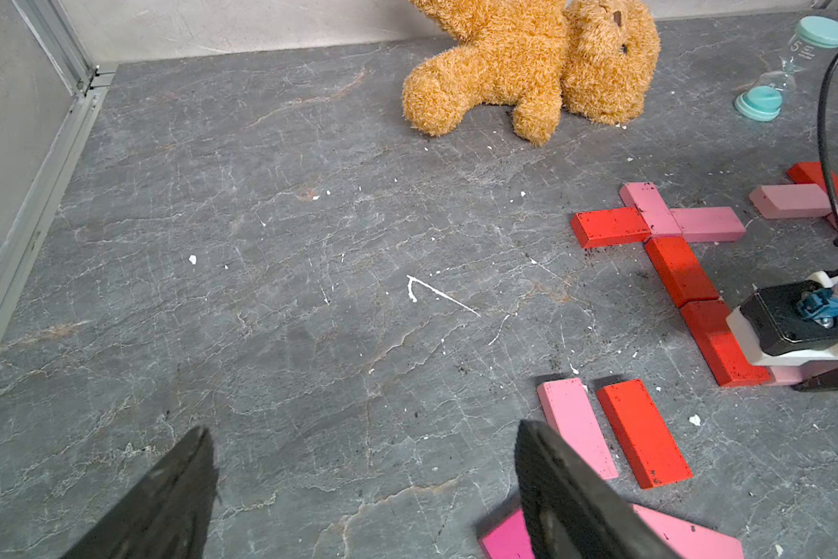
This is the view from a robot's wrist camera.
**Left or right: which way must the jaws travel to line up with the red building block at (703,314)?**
right

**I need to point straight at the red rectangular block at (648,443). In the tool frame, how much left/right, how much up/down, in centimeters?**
right 18.8 centimeters; down 15.3 centimeters

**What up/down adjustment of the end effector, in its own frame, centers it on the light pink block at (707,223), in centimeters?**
down 7.6 centimeters

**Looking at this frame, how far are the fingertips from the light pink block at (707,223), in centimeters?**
42.2 centimeters

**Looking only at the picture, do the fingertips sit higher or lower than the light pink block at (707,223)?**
lower

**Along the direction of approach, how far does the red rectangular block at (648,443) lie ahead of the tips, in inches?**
4.4 inches

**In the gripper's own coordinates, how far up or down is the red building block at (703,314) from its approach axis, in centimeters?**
down 11.4 centimeters

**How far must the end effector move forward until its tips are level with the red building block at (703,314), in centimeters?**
19.1 centimeters

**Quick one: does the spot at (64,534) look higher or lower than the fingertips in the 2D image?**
lower

